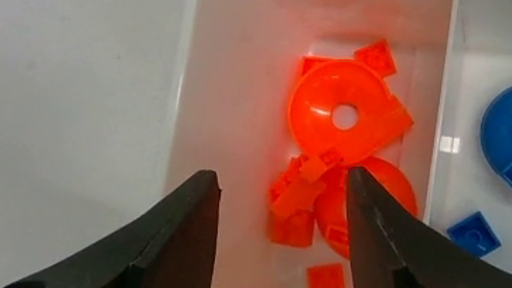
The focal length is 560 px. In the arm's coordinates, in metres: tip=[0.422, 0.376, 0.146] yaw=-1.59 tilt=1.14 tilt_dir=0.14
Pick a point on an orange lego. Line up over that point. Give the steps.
Orange lego: at (324, 277)
Spot straight below the gripper: (370, 206)
Error right in the picture ≈ -0.021 m
Error up in the picture ≈ -0.030 m
Picture right, in the arm's axes = (cos(yaw), sin(yaw)) = (cos(-1.59), sin(-1.59)) = (-0.019, -1.000)
Picture up, in the arm's axes = (-sin(yaw), cos(yaw)) = (1.000, -0.019)
Move = error right · picture right + error up · picture up = -0.021 · (-0.019, -1.000) + (-0.030) · (1.000, -0.019) = (-0.030, 0.022) m
New position = tip + move = (0.422, 0.376) + (-0.030, 0.022) = (0.392, 0.398) m
Length of the move = √((-0.030)² + 0.022²) = 0.037 m
Lined up before the move (within 0.02 m)? 0.037 ≥ 0.02, so no
